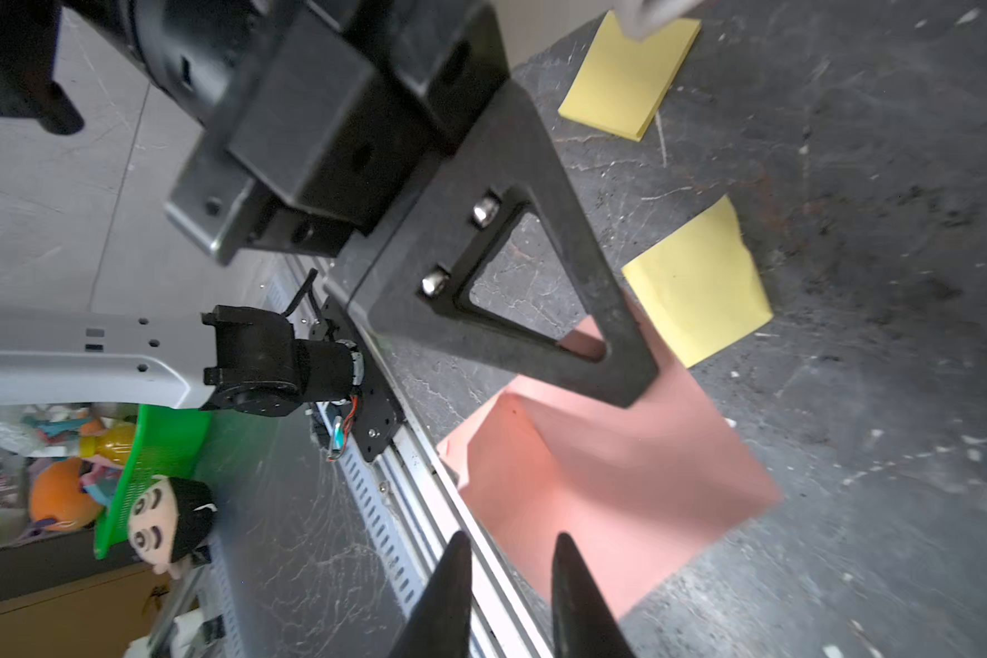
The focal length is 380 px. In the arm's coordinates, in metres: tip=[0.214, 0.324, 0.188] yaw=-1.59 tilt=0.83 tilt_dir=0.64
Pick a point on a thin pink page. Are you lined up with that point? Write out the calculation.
Thin pink page: pixel (644, 479)
Where the gripper would land if lowered vertically: (560, 524)
Error right in the image ≈ 0.024 m
Error up in the image ≈ 0.013 m
Image right, in the arm's axes = (cos(yaw), sin(yaw)) = (cos(-1.59), sin(-1.59)) = (-0.019, -1.000)
Image up, in the arm's axes = (-sin(yaw), cos(yaw)) = (1.000, -0.019)
Move = error right * image right + error up * image up = 0.024 * (-0.019, -1.000) + 0.013 * (1.000, -0.019) = (0.013, -0.024) m
Goal = tip + move = (0.214, 0.324) + (0.013, -0.024) = (0.227, 0.300) m
Distance to move = sqrt(0.013^2 + (-0.024)^2) = 0.027 m
Lined up (within 0.02 m)? 0.027 >= 0.02, so no
